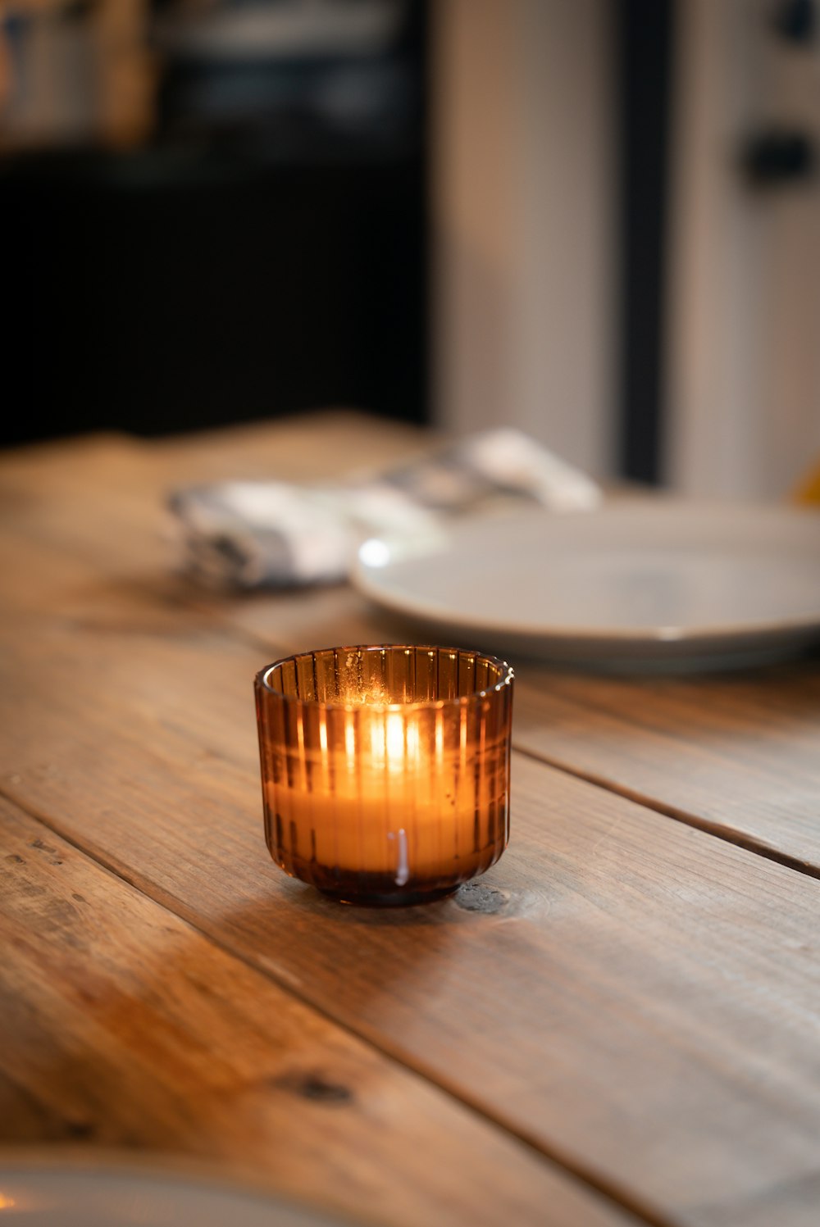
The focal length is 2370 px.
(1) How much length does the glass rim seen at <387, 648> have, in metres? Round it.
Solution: 0.08 m.
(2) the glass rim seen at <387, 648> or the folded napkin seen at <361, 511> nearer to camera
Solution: The glass rim.
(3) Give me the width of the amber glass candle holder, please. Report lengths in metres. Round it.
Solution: 0.08 m.
